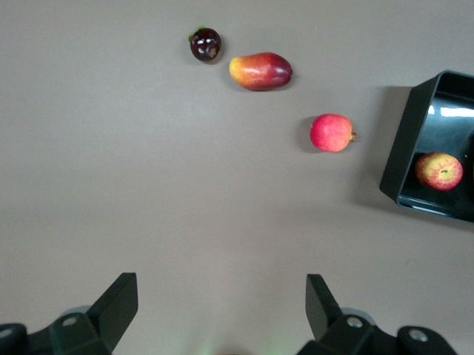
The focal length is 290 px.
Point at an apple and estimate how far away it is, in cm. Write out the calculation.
Location: (438, 170)
Endpoints: (432, 188), (444, 153)
Size in pixels = sqrt((444 - 432)**2 + (188 - 153)**2) = 37 px
Real size ~ 6.8 cm
Distance from the camera = focal length * real size / size in pixels = 290 * 6.8 / 37 = 53.3 cm
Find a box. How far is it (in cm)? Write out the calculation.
Location: (437, 123)
Endpoints: (426, 80), (426, 211)
Size in pixels = 211 - 80 = 131 px
Real size ~ 26.6 cm
Distance from the camera = focal length * real size / size in pixels = 290 * 26.6 / 131 = 58.9 cm
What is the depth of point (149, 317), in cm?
70.1
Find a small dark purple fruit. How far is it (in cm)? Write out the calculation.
Location: (204, 41)
Endpoints: (189, 44), (221, 44)
Size in pixels = 221 - 189 = 32 px
Real size ~ 5.9 cm
Distance from the camera = focal length * real size / size in pixels = 290 * 5.9 / 32 = 53.5 cm
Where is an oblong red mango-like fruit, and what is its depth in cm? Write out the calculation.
Location: (261, 72)
Endpoints: (232, 77), (291, 66)
Size in pixels = sqrt((291 - 232)**2 + (77 - 66)**2) = 60 px
Real size ~ 11.4 cm
Distance from the camera = focal length * real size / size in pixels = 290 * 11.4 / 60 = 55.1 cm
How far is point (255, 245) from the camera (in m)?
0.651
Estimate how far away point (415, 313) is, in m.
0.651
